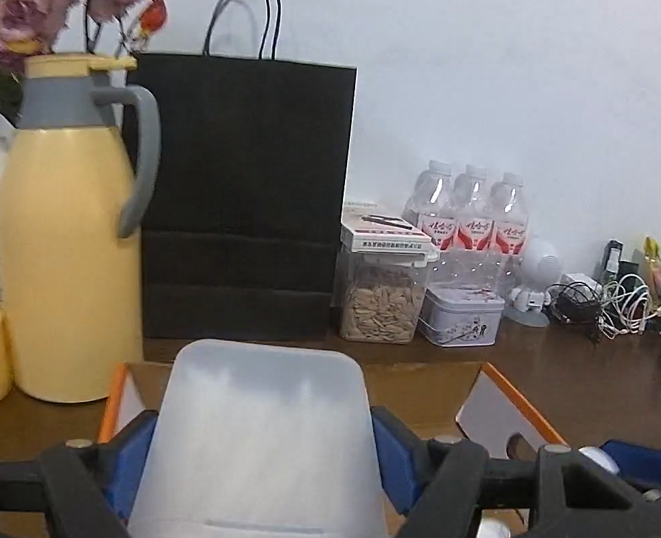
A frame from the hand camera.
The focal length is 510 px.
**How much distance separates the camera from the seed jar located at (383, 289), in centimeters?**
About 61.1 cm

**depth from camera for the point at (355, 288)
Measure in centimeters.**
About 60.7 cm

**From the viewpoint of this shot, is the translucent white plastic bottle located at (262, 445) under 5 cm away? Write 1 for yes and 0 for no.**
0

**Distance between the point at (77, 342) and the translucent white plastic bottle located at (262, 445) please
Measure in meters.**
About 0.350 m

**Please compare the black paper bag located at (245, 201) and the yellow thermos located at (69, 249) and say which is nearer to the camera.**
The yellow thermos

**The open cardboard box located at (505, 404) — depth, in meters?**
About 0.418 m

